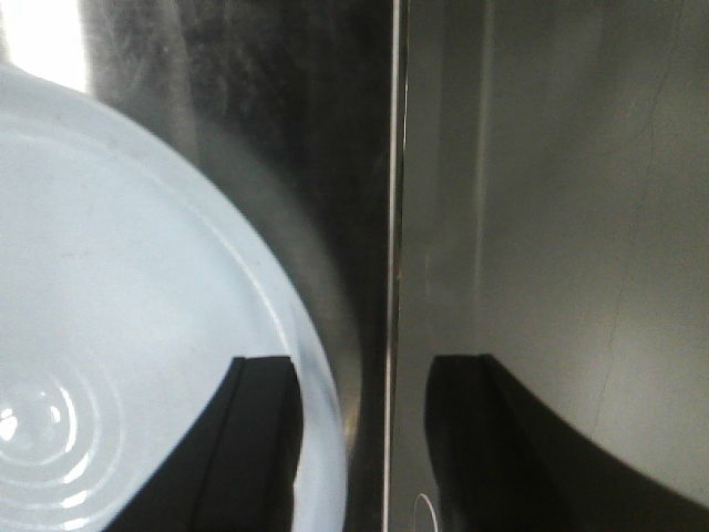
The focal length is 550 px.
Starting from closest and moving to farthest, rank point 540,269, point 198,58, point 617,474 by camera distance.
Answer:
point 617,474 < point 198,58 < point 540,269

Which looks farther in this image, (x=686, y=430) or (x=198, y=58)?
(x=686, y=430)

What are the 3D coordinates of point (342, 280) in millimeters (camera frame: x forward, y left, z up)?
(137, 3, -9)

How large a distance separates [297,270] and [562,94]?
0.816 metres

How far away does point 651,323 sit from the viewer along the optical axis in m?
0.882

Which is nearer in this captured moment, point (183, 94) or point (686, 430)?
point (183, 94)

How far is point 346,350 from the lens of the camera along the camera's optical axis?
142 millimetres

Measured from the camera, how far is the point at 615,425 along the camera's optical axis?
92.0 centimetres

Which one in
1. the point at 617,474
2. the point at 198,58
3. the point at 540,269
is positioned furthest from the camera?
the point at 540,269

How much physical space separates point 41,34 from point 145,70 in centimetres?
2.6

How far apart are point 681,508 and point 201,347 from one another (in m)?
0.114

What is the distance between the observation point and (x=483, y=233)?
0.893 meters

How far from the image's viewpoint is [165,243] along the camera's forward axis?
0.453ft

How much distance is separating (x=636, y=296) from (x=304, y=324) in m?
0.872

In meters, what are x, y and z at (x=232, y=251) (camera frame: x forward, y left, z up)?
(0.139, 0.031, -0.001)

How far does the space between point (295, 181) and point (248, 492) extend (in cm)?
7.6

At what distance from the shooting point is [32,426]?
0.505 ft

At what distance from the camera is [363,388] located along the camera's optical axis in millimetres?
144

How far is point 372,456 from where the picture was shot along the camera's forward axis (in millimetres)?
151

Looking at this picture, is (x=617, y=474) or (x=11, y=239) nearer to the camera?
(x=617, y=474)

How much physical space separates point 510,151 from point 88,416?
2.660ft

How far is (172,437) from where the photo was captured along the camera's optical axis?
15.3cm

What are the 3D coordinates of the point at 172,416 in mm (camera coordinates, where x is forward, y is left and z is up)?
(151, 50, -47)
